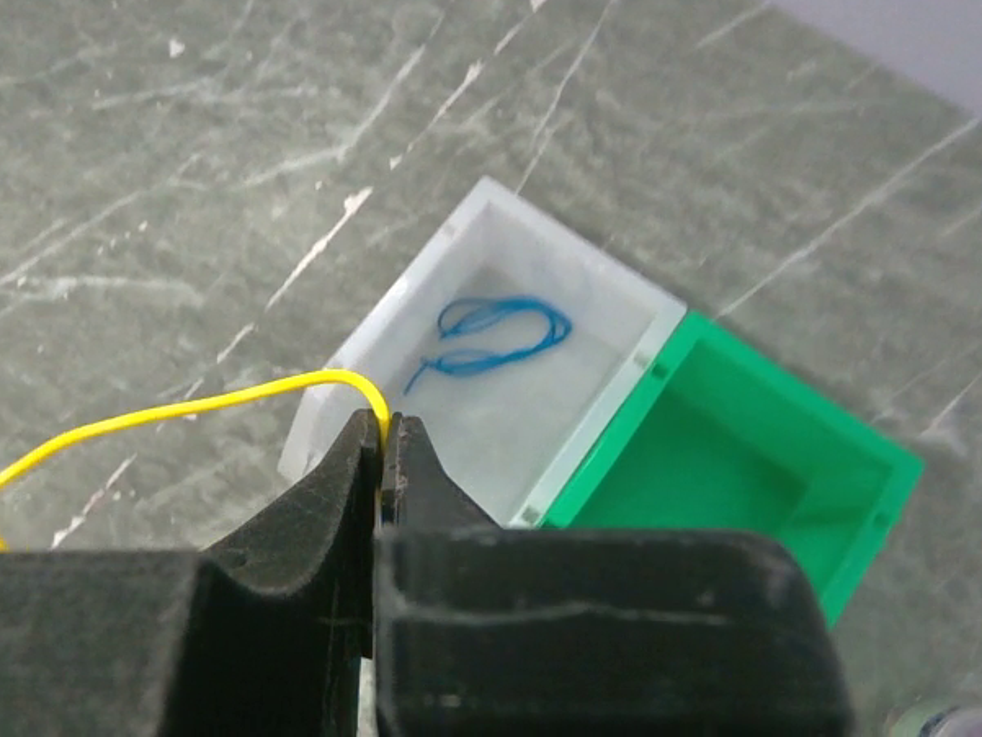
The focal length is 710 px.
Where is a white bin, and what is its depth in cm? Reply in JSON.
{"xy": [518, 417], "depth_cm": 40.1}
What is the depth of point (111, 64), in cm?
49.0
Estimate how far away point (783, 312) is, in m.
0.413
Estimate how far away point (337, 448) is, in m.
0.124
